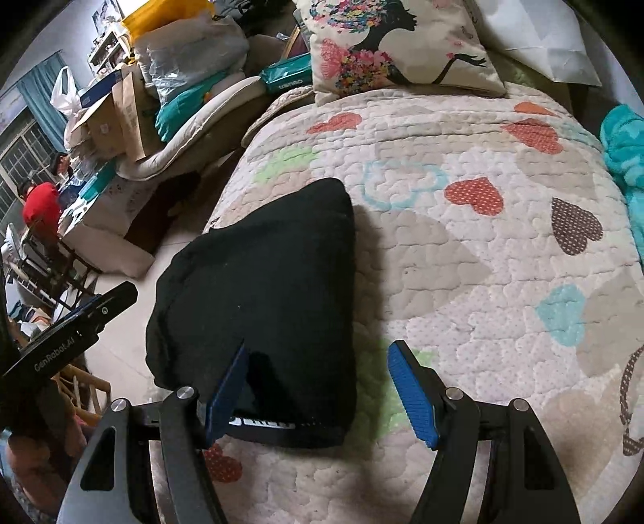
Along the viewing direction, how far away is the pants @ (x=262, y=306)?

14.3 cm

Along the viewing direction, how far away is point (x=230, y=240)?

19.3 cm

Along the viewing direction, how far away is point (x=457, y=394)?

6.9 cm

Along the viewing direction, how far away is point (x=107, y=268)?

112.7 cm

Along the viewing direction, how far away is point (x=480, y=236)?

18.1 cm

